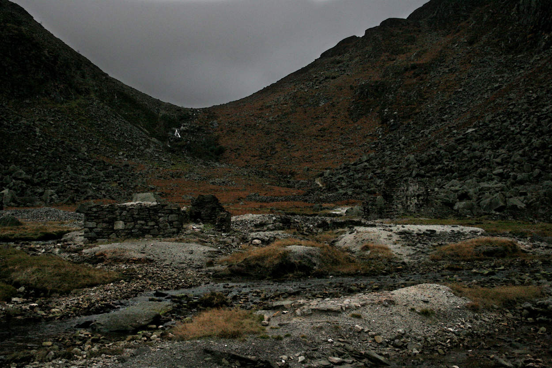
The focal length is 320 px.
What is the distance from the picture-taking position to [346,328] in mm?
10195

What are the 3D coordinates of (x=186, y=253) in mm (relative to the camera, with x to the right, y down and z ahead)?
(-5822, 4492, 20906)

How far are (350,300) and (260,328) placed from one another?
423cm

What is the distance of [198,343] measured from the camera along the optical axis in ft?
29.3

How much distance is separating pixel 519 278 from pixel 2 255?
25350 mm

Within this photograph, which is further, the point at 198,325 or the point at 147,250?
the point at 147,250

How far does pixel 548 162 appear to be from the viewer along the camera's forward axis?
35312 millimetres

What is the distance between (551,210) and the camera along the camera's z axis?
30.3 metres

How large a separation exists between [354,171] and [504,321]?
5315 cm

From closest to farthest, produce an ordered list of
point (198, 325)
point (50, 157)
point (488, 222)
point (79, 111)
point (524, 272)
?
point (198, 325), point (524, 272), point (488, 222), point (50, 157), point (79, 111)

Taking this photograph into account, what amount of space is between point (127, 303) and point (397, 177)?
154 ft

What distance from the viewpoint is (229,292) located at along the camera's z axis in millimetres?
15031

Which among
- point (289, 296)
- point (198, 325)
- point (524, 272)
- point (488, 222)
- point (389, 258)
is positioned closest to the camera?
point (198, 325)

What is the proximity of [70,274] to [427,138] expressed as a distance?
61.6 m

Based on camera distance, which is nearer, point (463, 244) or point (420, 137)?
point (463, 244)

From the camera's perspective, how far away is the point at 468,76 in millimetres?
79000

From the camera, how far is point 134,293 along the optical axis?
46.3ft

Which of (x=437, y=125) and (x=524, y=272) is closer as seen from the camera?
(x=524, y=272)

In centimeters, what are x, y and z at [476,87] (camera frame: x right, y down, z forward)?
(4373, -2098, 7031)

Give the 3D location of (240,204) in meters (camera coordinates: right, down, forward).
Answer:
(-5.78, 3.37, 52.44)

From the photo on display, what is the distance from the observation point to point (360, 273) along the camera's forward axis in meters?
19.0

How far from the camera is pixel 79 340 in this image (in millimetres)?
9211

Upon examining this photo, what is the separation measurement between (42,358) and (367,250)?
2012 cm
